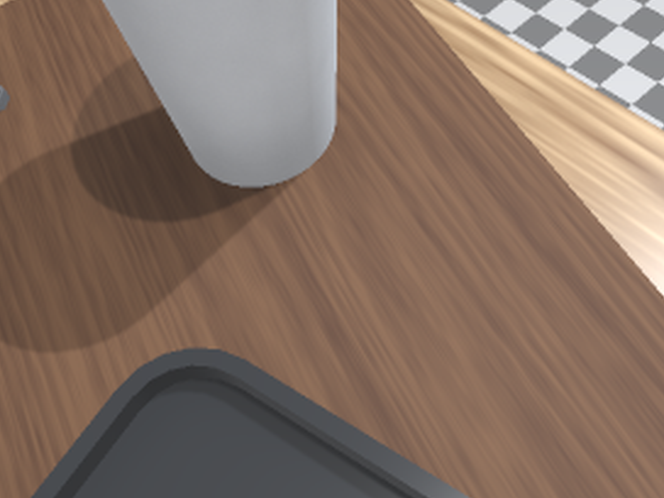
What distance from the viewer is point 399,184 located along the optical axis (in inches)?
10.09

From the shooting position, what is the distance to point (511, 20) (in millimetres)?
1207

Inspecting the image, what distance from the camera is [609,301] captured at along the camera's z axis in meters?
0.23

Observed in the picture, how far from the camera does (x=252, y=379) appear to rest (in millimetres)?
213

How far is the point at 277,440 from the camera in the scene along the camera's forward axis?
0.700ft

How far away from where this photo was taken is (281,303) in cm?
23.8
